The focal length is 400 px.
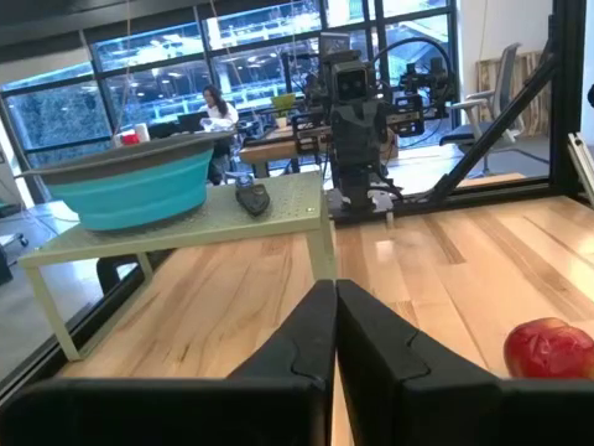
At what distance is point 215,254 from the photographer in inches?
28.06

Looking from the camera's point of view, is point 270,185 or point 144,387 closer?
point 144,387

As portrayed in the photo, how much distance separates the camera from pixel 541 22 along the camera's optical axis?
3908 mm

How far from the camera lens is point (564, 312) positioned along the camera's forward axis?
0.391 metres

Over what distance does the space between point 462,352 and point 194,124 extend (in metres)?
4.046

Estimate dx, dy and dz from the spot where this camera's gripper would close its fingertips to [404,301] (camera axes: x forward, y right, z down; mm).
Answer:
(353, 112, 71)

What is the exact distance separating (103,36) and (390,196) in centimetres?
432.4

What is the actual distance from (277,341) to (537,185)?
78.5cm

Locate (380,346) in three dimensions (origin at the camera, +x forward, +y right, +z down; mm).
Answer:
(68, 14, 21)

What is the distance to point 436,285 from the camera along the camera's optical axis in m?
0.483

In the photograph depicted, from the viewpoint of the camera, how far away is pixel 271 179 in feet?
1.869

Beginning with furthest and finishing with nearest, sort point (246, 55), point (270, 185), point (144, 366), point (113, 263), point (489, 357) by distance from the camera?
point (246, 55) → point (113, 263) → point (270, 185) → point (144, 366) → point (489, 357)

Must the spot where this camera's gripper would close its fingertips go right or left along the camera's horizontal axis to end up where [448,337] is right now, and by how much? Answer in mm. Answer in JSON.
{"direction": "right", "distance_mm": 136}

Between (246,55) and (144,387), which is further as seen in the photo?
(246,55)

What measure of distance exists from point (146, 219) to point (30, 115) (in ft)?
16.098

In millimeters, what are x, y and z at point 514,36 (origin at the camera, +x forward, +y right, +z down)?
(4014, 2202, -1888)

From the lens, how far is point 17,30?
408.5cm

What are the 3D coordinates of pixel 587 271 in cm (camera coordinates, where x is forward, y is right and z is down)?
(45.1, 33.4, 5.6)

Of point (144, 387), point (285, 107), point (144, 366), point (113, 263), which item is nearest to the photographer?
point (144, 387)

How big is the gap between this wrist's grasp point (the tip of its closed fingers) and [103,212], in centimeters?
36.6

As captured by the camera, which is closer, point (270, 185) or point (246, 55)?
point (270, 185)

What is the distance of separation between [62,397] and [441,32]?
4675mm

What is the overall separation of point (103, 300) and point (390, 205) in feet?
1.619

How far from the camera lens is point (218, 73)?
4074mm

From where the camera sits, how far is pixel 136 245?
0.402m

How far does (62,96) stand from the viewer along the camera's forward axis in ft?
13.980

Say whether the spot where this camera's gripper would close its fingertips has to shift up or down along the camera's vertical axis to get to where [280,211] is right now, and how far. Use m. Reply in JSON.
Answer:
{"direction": "up", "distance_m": 0.032}
